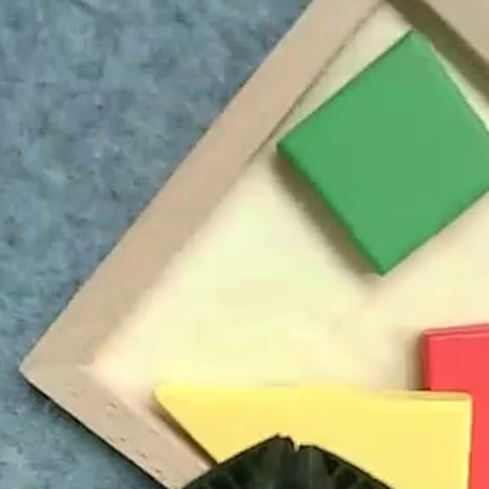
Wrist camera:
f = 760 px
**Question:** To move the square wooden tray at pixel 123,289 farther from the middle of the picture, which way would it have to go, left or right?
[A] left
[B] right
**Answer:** A

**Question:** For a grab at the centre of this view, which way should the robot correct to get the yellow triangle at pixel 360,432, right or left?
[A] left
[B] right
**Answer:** B

